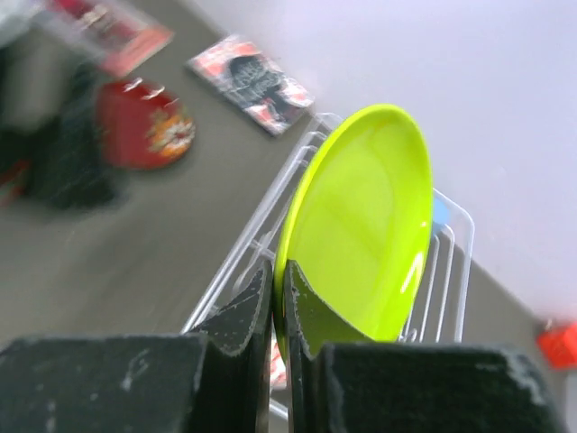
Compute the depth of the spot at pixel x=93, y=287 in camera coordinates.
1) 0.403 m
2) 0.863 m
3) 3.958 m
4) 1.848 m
1)
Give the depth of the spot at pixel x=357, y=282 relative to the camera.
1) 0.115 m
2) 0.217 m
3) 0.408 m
2)
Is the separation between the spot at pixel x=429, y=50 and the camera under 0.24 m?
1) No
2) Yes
1)
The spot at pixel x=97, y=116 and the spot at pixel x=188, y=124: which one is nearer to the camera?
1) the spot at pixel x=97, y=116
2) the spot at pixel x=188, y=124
1)
